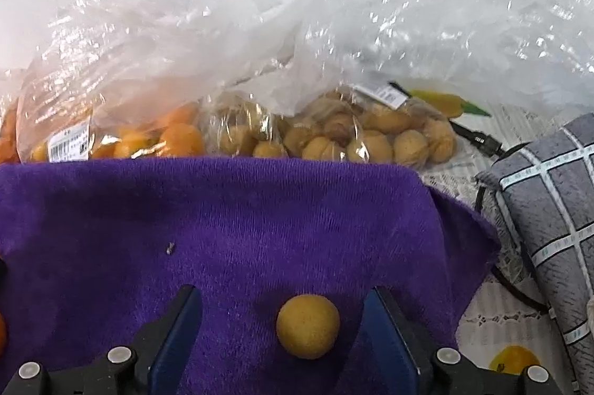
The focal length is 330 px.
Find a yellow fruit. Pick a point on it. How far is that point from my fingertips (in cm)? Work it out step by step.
Where the fingertips would meet: at (286, 298), depth ~ 12.9 cm
Yellow fruit: at (307, 326), depth ~ 11.9 cm
Forward = object depth - fingertip depth = 11.9 - 12.9 = -1.0 cm
Right of the fingertips ~ 0.8 cm
Down from the fingertips ~ 0.9 cm
Total distance = sqrt(forward**2 + right**2 + down**2) = sqrt((-1.0)**2 + 0.8**2 + 0.9**2) = 1.6 cm
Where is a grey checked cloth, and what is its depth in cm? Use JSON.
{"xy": [557, 219], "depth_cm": 11.9}
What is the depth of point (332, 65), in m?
0.13
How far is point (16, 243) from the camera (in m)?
0.18
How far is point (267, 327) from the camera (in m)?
0.14
